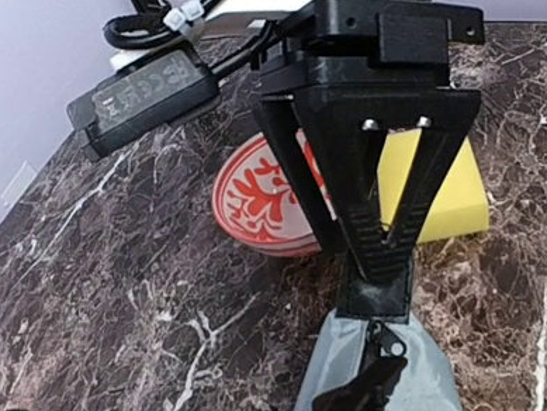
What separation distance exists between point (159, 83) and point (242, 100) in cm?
36.4

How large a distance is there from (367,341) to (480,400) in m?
0.10

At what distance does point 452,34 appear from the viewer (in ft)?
0.48

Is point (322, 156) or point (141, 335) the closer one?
point (322, 156)

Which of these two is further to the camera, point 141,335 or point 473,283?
point 141,335

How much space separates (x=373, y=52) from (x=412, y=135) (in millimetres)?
210

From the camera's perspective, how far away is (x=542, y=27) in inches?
16.60

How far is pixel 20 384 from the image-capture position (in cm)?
36.3

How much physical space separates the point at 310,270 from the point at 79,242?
0.820 feet

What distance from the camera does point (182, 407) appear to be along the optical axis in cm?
30.2

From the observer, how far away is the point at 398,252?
0.577 feet

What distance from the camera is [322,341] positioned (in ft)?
0.64

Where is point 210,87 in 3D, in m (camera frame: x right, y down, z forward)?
(-0.022, -0.040, 0.161)

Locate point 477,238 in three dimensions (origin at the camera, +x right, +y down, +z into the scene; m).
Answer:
(0.136, 0.023, 0.303)

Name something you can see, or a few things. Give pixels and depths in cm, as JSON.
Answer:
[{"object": "red-and-white plate", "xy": [265, 199], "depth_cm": 36.7}]

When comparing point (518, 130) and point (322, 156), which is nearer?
point (322, 156)

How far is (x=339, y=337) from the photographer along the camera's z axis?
0.19 m

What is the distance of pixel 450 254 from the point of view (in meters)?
0.30
